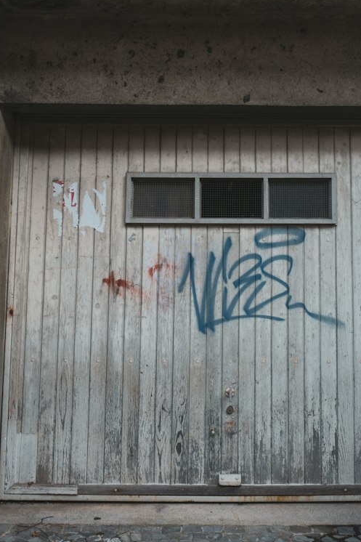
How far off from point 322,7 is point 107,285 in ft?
7.66

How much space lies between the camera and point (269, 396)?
473 centimetres

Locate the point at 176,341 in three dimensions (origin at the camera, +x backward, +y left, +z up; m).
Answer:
(-4.75, 0.02, -0.46)

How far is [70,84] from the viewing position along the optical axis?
4.37 m

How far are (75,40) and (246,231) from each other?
5.68 feet

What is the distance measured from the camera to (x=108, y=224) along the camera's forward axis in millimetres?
4730

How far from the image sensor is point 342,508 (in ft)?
15.0

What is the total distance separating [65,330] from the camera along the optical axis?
15.6ft

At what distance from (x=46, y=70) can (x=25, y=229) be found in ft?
3.63

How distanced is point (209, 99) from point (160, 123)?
490 millimetres

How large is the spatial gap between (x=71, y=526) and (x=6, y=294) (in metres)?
1.49

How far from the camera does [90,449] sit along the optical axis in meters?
4.79

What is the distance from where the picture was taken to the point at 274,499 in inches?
185

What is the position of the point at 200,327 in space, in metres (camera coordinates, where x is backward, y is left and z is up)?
(-4.74, -0.14, -0.37)

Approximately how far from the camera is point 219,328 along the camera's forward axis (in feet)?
15.5

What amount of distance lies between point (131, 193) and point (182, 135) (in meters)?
0.54

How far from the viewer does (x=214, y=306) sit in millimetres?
4723

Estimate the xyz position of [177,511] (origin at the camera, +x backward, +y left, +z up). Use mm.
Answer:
(-4590, 10, -1493)
